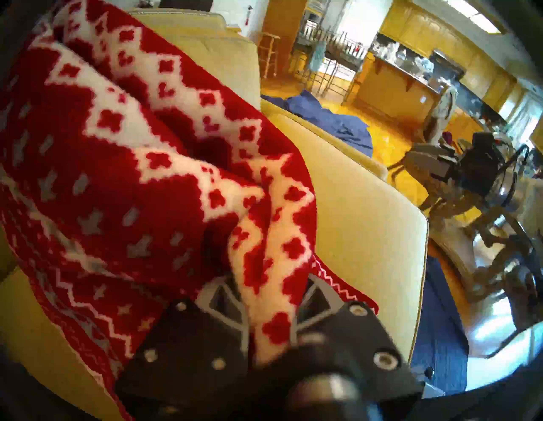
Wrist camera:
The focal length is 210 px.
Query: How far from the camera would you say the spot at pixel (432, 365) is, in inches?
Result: Its depth is about 36.1 in.
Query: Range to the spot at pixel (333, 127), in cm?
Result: The camera is 247.2 cm from the spot at pixel (333, 127).
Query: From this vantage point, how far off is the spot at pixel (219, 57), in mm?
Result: It's roughly 539 mm from the lens.
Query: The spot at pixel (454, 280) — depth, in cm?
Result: It's about 140.4 cm away.
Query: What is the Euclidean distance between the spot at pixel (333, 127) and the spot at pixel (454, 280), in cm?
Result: My estimate is 203.4 cm.
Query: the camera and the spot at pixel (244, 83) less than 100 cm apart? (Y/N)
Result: Y
